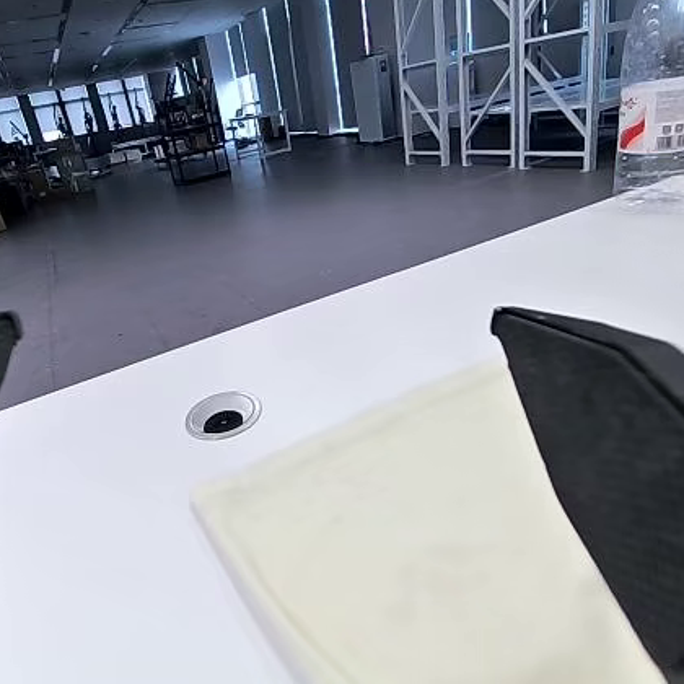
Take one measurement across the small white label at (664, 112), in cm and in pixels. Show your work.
Physical size ≈ 8.9 cm
Opposite edges: (664, 80), (664, 152)
Size in the image = 152 − 80 = 72 px
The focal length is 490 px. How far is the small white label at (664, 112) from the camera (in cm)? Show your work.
Depth = focal length × physical size ÷ size in the image = 490 × 8.9 ÷ 72 = 60.6 cm
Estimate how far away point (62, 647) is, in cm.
25.0
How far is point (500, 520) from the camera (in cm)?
27.0
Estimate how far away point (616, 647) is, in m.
0.20
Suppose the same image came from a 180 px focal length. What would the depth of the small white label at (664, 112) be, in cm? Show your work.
Depth = focal length × physical size ÷ size in the image = 180 × 8.9 ÷ 72 = 22.2 cm
